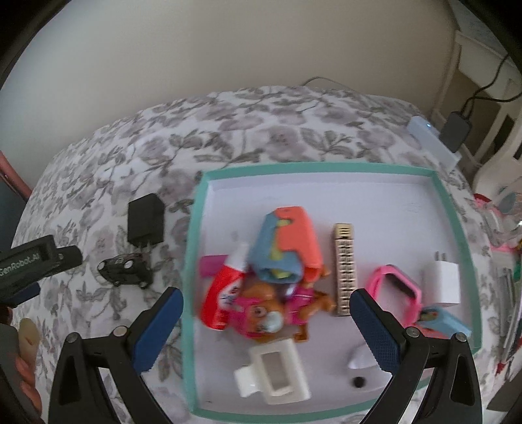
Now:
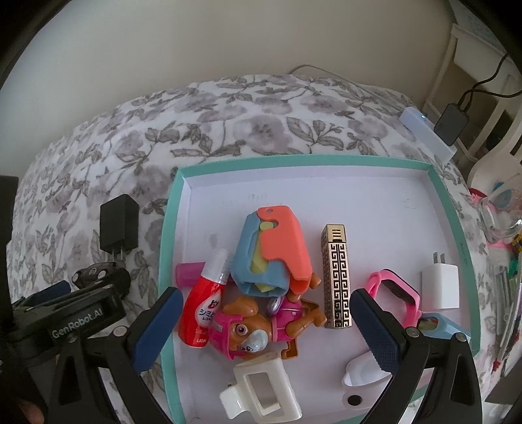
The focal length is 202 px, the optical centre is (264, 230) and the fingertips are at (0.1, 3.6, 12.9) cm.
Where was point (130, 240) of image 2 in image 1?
[156, 234]
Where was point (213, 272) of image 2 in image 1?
[235, 262]
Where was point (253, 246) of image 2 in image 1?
[271, 240]
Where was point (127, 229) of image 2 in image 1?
[154, 225]
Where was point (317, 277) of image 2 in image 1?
[326, 268]
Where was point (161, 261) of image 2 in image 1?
[186, 254]
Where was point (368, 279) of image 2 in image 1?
[373, 273]
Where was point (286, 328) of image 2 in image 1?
[299, 312]
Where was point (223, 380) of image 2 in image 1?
[238, 361]
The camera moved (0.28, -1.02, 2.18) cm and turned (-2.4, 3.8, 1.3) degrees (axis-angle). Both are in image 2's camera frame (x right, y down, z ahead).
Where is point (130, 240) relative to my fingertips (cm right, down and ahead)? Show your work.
In image 1: (156, 234)
Lens distortion: noticeable, but triangulation still works here
Corrected for the turn = (156, 234) rotated by (2.4, -3.8, -1.3) degrees = (138, 228)
Disparity in y = 228 - 240 = -12 px
Pixels from centre = 228 - 230 = -2 px
Depth = (focal length × move down - pixels from centre × move ahead) / disparity = (202 × (-1.02) - (-2) × 2.18) / (-12) = (-206.04 - (-4.36)) / (-12) = -201.68 / (-12) = 16.8 cm
Right of the camera ≈ -13.4 cm
Down from the camera ≈ 1.0 cm
From the fingertips = (right, down, depth) - fingertips = (-13.4, 1.0, 16.8) - (0.1, 3.6, 12.9) = (-13.5, -2.6, 3.9) cm
Is that point where the fingertips would close? no
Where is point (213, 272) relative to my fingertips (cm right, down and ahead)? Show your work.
In image 1: (235, 262)
Lens distortion: too large to triangulate
Depth ≈ 13.2 cm
Right of the camera ≈ -3.5 cm
Down from the camera ≈ 2.9 cm
From the fingertips = (right, down, depth) - fingertips = (-3.5, 2.9, 13.2) - (0.1, 3.6, 12.9) = (-3.6, -0.7, 0.3) cm
Is that point where the fingertips would close? maybe
